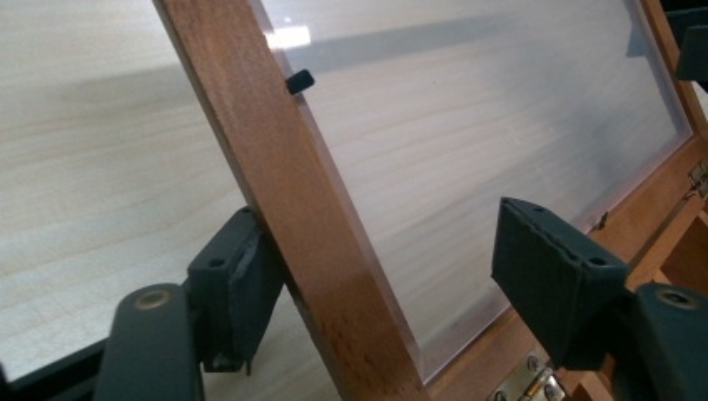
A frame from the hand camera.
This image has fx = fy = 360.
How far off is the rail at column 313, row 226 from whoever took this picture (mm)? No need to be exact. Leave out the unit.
78

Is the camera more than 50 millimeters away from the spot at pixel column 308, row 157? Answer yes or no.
yes

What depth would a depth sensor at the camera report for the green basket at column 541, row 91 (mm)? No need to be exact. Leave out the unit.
can't see any green basket

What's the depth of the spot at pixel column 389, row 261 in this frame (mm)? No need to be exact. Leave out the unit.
159

